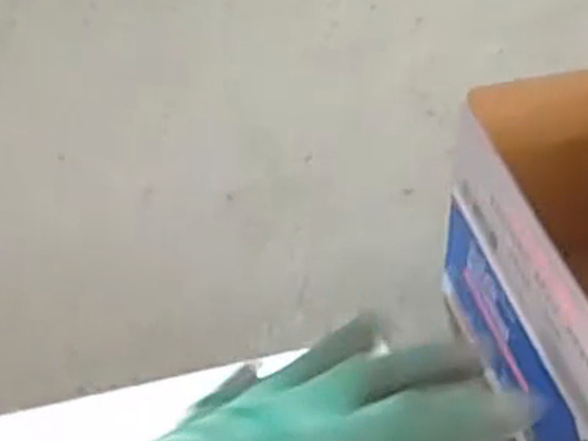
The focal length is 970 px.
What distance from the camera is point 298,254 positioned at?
3.850ft

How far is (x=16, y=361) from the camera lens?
3.505ft

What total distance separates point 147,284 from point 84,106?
1.175 ft

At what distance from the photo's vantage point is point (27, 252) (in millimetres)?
1179

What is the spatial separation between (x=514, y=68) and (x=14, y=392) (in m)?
0.806

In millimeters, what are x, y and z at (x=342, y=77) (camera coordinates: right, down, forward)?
(74, -199, 1406)

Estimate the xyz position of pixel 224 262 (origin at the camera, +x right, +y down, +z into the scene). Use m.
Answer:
(-0.079, 0.052, 1.170)

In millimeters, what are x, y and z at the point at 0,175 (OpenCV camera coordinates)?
(-367, -52, 1295)

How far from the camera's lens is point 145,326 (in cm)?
110.9

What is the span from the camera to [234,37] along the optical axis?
1463 mm

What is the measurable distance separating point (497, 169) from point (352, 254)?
0.325m

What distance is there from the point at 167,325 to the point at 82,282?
120 millimetres

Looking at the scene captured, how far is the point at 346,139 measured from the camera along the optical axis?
4.334ft

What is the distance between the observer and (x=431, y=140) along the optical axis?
4.285 ft

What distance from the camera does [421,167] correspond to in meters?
1.268

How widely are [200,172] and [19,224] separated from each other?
228 millimetres

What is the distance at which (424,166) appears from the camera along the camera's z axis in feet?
4.168
